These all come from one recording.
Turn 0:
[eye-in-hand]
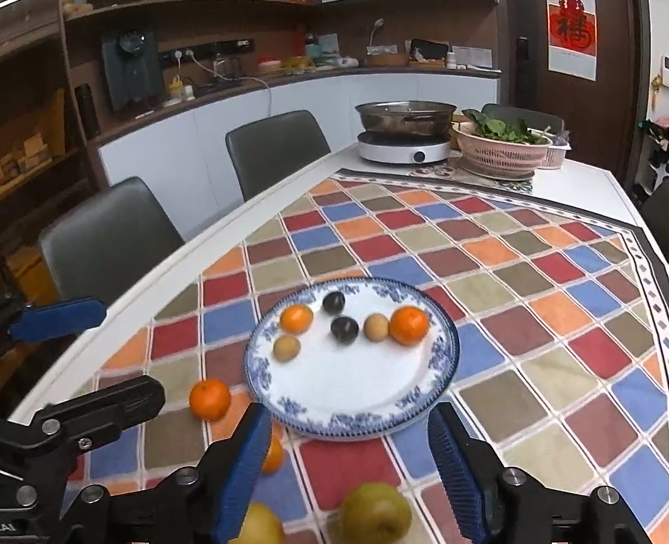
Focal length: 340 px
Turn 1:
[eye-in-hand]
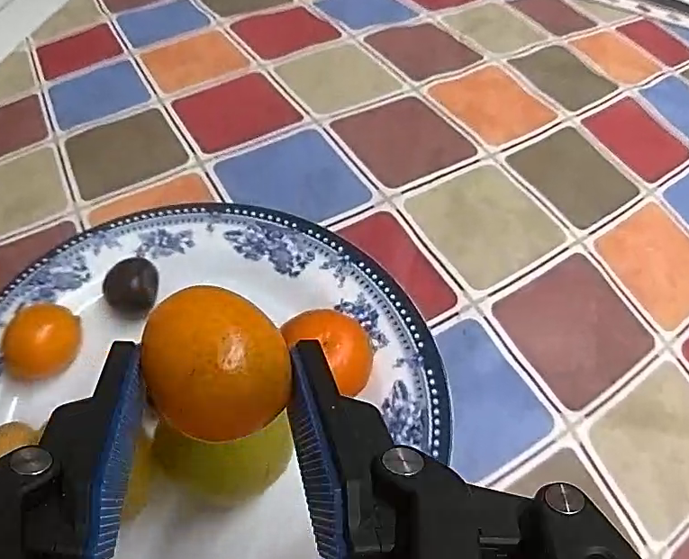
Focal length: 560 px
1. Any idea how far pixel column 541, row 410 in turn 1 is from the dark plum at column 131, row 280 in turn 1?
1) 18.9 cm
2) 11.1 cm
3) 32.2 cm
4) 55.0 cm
1) 18.9 cm
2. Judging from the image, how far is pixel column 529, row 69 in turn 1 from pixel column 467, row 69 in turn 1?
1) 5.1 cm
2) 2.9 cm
1) 5.1 cm
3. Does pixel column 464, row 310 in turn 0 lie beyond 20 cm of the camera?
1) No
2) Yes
2) Yes
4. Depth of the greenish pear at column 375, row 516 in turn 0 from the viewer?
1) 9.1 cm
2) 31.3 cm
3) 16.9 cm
3) 16.9 cm
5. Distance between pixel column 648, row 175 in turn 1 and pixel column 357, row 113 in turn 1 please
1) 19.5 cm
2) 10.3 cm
1) 19.5 cm
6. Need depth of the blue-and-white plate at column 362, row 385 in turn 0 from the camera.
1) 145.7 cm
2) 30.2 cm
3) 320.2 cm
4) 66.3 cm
2) 30.2 cm
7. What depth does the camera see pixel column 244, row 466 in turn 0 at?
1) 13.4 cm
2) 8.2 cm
2) 8.2 cm
